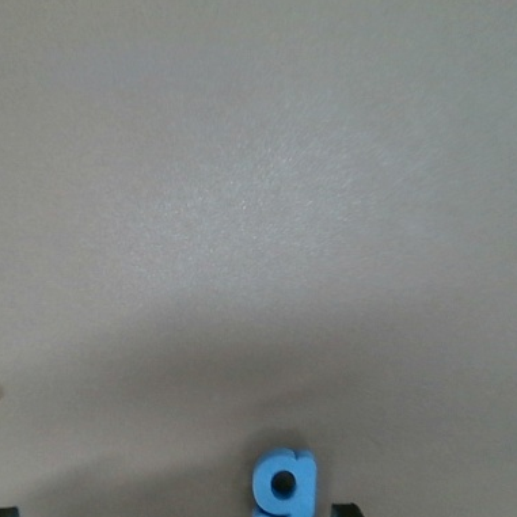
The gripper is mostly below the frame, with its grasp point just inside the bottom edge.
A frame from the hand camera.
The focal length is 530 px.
The side of the gripper that the small blue letter is on is the right.
